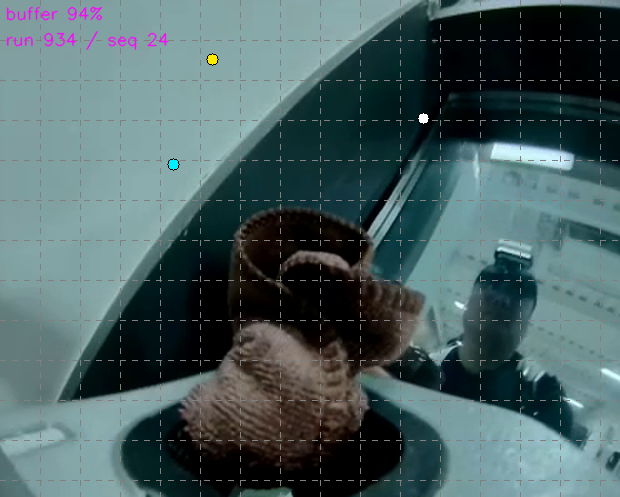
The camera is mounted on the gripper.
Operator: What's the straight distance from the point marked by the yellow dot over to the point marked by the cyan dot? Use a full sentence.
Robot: The vector from the point marked by the yellow dot to the point marked by the cyan dot has a length of 68 mm.
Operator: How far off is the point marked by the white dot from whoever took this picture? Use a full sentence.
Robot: The estimated depth of the point marked by the white dot from the camera is 195 mm.
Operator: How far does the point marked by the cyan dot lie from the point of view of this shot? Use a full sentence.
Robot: Relative to the camera, the point marked by the cyan dot sits at a depth of 109 mm.
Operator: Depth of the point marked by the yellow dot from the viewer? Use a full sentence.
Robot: From the lens, the point marked by the yellow dot is about 107 mm away.
